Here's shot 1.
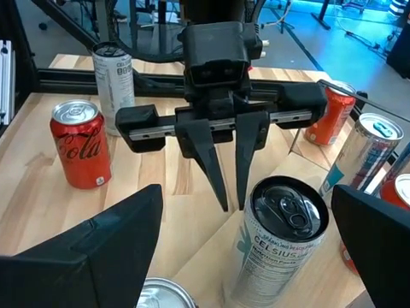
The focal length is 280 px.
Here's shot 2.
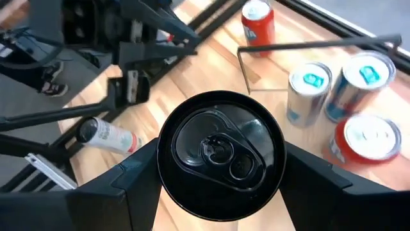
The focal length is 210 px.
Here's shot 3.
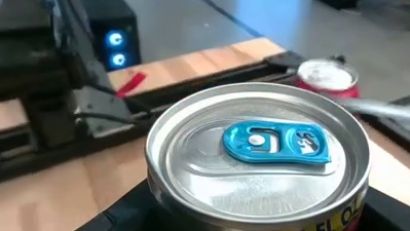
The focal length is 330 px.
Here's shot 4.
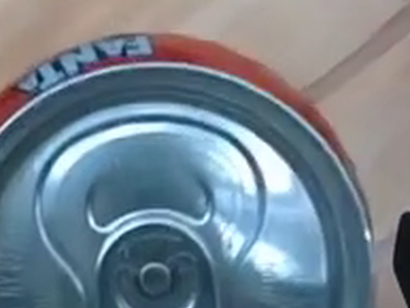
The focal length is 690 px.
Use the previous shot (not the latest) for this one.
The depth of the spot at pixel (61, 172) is 0.4 m.
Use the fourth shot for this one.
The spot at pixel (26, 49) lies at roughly 0.2 m from the camera.
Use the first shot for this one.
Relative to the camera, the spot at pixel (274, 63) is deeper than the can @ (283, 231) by 2.6 m.
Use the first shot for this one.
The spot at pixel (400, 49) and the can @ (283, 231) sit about 3.7 m from each other.
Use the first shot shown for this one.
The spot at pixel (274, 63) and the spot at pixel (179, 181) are 2.7 m apart.
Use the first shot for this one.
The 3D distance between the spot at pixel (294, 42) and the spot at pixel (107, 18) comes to 2.6 m.
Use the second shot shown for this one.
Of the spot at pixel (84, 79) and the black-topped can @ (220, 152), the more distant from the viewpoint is the spot at pixel (84, 79).
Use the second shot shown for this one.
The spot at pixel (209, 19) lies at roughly 0.6 m from the camera.
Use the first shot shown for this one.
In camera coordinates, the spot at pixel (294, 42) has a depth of 3.4 m.
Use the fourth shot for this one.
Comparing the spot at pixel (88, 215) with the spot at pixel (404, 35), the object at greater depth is the spot at pixel (404, 35).
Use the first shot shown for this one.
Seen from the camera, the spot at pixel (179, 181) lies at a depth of 0.5 m.
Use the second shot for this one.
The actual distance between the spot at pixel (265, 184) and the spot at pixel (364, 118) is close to 0.2 m.
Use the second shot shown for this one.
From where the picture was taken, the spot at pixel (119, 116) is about 0.6 m away.
